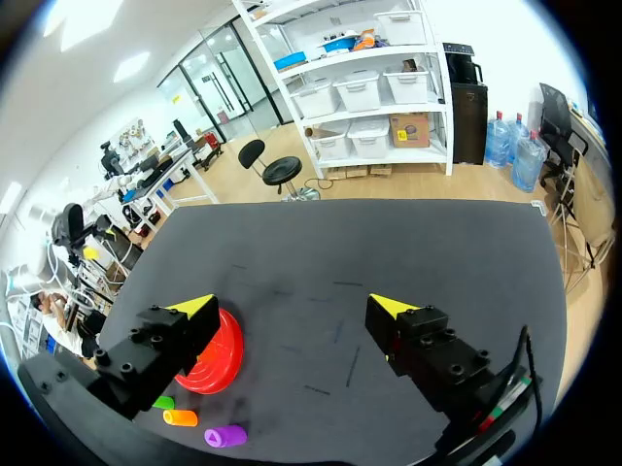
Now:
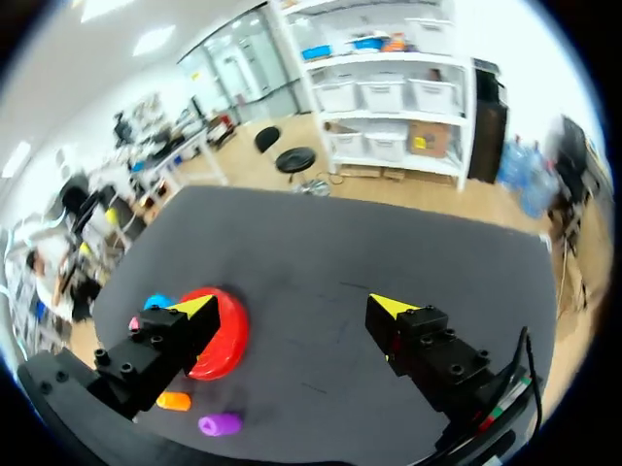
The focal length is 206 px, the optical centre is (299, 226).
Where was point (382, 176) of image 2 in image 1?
[369, 174]
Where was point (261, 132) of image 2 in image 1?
[246, 146]
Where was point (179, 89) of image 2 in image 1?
[161, 114]
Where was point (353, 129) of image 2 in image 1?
[335, 132]
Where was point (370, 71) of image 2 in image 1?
[344, 72]
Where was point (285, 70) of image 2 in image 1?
[263, 82]
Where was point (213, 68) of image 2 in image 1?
[192, 88]
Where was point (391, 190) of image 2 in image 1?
[379, 186]
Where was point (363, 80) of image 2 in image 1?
[339, 81]
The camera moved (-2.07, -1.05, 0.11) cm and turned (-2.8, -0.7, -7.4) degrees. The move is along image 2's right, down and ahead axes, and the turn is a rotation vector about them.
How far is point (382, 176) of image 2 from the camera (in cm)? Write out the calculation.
In image 1: (369, 174)
Lens distortion: too large to triangulate
Depth by eye ≈ 156.1 cm
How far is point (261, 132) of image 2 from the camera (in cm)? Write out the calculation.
In image 1: (246, 146)
Lens distortion: too large to triangulate
Depth by eye ≈ 139.3 cm
